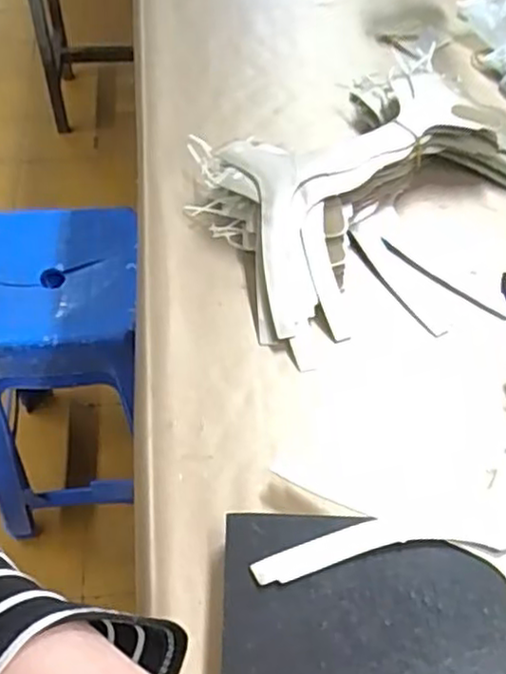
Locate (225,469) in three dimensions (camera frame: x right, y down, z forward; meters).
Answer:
(-0.018, 0.087, 0.441)

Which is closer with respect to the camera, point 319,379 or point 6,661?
point 6,661

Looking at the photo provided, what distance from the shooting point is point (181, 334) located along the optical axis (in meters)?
0.51

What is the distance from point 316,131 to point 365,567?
1.407ft

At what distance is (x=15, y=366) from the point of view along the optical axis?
85.0 cm

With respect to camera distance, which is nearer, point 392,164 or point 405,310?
point 405,310

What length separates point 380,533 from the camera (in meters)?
0.38

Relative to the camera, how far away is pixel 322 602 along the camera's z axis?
35.6 centimetres

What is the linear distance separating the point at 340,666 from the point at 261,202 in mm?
350

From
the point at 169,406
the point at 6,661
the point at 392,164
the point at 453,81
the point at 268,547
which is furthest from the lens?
the point at 453,81

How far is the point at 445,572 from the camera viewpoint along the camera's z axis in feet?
1.20

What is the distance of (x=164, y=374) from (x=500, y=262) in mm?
274

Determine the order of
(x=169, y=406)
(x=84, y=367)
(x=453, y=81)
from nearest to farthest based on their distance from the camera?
1. (x=169, y=406)
2. (x=453, y=81)
3. (x=84, y=367)

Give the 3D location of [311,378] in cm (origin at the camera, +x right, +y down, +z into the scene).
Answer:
(4.0, 3.1, 48.3)

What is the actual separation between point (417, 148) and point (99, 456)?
939 millimetres

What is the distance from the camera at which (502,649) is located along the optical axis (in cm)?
34.1

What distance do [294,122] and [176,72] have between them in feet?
0.44

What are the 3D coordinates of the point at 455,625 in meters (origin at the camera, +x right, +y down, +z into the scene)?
(0.106, 0.152, 0.348)

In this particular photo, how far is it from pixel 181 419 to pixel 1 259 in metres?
0.56

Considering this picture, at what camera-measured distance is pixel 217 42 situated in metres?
0.73

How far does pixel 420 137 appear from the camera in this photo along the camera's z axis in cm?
58.3

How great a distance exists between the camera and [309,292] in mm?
515

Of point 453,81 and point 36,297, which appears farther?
point 36,297
